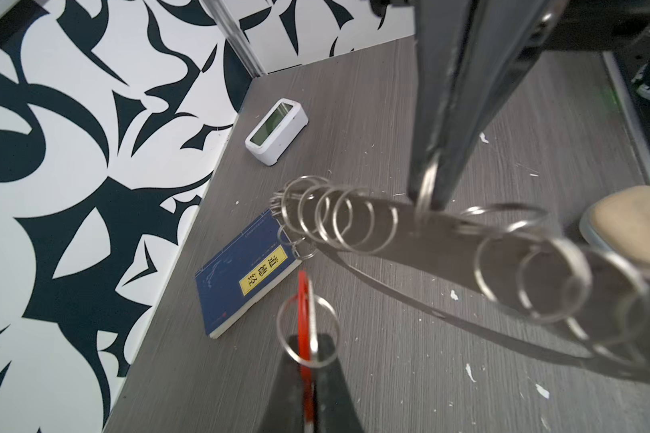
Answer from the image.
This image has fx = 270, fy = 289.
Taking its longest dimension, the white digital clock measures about 13.9 centimetres.
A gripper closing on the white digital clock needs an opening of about 8.0 centimetres.
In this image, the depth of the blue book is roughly 46.0 centimetres.
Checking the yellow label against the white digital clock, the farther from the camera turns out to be the white digital clock.
